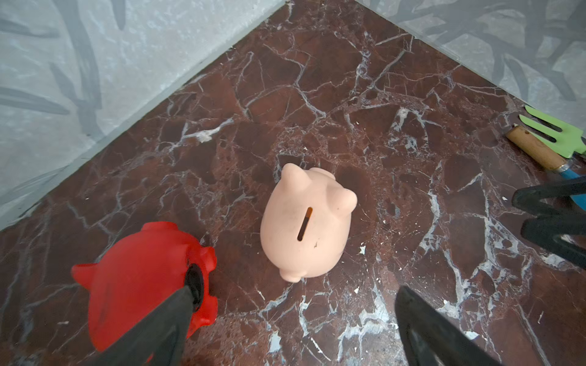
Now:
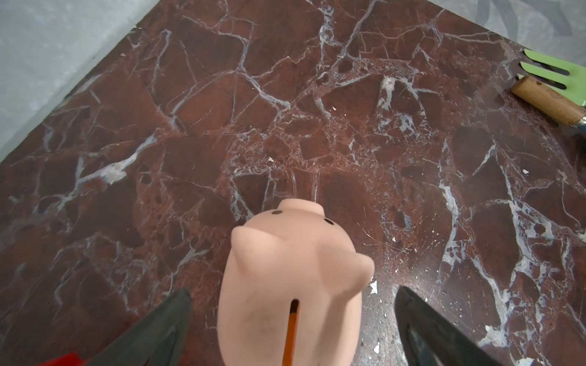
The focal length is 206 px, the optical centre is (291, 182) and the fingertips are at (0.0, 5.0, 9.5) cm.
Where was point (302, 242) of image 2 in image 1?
[319, 182]
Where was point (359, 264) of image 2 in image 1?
[350, 195]
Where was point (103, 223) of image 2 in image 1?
[193, 164]
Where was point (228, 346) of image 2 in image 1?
[269, 226]
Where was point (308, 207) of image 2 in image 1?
[326, 173]
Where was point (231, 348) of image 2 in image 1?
[271, 226]
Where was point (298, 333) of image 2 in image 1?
[309, 223]
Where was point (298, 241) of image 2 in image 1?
[317, 181]
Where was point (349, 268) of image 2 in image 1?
[344, 196]
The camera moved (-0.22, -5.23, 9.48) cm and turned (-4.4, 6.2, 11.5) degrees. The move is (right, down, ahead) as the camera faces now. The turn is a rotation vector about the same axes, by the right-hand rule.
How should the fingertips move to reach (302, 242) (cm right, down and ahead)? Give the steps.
Same point in image 1: (319, 182)
Lens distortion: small
Without the rotation = (319, 182) rotated by (4.4, -6.2, -11.5) degrees = (295, 163)
Parallax in y = 163 - 242 = -79 px
Pixels from centre = 163 - 182 = -19 px
Depth = (focal length * move down - pixels from centre * move ahead) / parallax = (206 * (-5.23) - (-19) * 9.48) / (-79) = (-1077.38 - (-180.12)) / (-79) = -897.26 / (-79) = 11.4 cm
Right of the camera = (x - centre x) * depth / focal length = (302 - 291) * 11.4 / 206 = 0.6 cm
Down from the camera = (y - centre y) * depth / focal length = (242 - 182) * 11.4 / 206 = 3.3 cm
From the fingertips = (right, down, depth) - fingertips = (0.6, 3.3, 11.4) - (0.0, 5.0, 9.5) = (0.6, -1.7, 1.9) cm
Between the fingers? no
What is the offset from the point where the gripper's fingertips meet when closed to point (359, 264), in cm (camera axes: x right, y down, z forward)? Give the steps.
Same point in image 1: (350, 195)
Lens distortion: small
Without the rotation = (350, 195) rotated by (4.4, -6.2, -11.5) degrees = (326, 170)
Parallax in y = 170 - 264 = -94 px
Pixels from centre = 170 - 182 = -12 px
Depth = (focal length * move down - pixels from centre * move ahead) / parallax = (206 * (-5.23) - (-12) * 9.48) / (-94) = (-1077.38 - (-113.76)) / (-94) = -963.62 / (-94) = 10.3 cm
Right of the camera ≈ 3.4 cm
Down from the camera ≈ 3.9 cm
From the fingertips = (right, down, depth) - fingertips = (3.4, 3.9, 10.3) - (0.0, 5.0, 9.5) = (3.4, -1.1, 0.8) cm
Between the fingers? maybe
